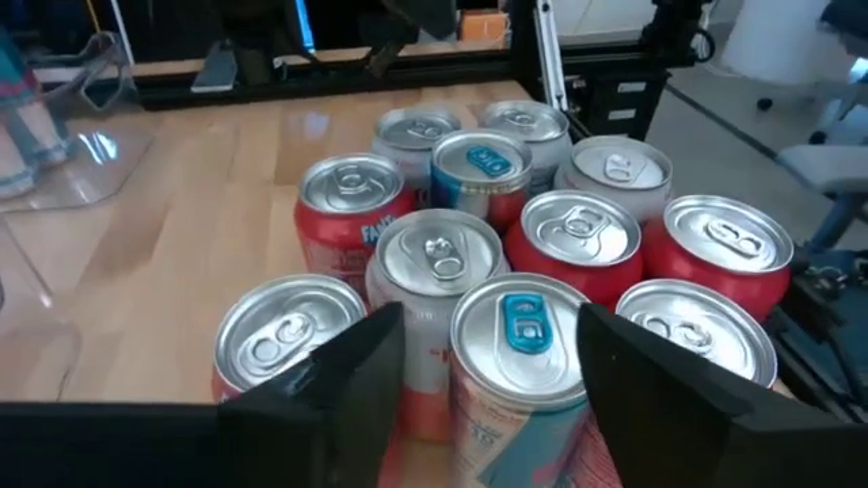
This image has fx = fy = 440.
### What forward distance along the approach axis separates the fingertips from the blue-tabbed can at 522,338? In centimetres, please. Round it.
3 centimetres

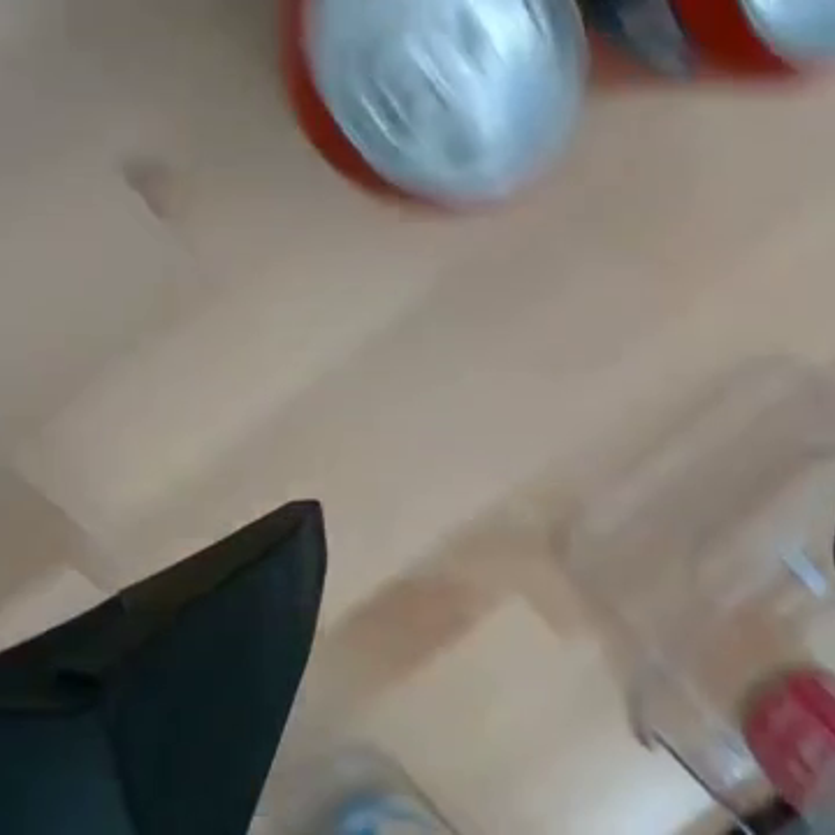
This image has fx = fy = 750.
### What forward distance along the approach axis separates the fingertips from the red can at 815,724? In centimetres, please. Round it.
21 centimetres

